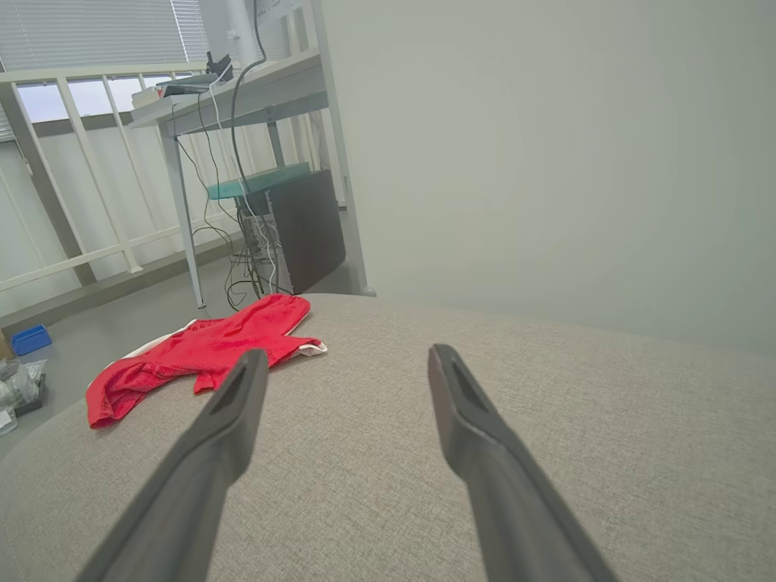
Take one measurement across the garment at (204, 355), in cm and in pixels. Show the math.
Actual span ≈ 24.4 cm
Edges: (86, 395), (301, 323)
Span in pixels = √((301 − 86)² + (395 − 323)²) = 227 px
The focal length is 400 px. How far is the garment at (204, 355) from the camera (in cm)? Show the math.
Depth = focal length × actual span ÷ span in pixels = 400 × 24.4 ÷ 227 = 43.0 cm
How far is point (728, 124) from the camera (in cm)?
45.8
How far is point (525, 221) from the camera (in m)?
0.664
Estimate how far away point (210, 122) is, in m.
1.197
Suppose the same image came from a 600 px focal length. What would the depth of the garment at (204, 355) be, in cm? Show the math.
Depth = focal length × actual span ÷ span in pixels = 600 × 24.4 ÷ 227 = 64.5 cm
